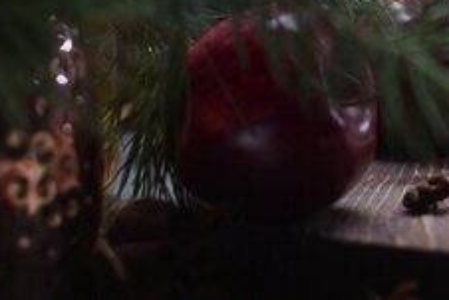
The Euclidean distance from point [122, 108] to the red apple seen at [267, 130] measures 52 mm.
The estimated depth of the red apple seen at [267, 130] from the camera is 805 mm.
The image puts point [122, 108] at a depth of 791 mm.
Point [279, 197] is at a depth of 815 mm.
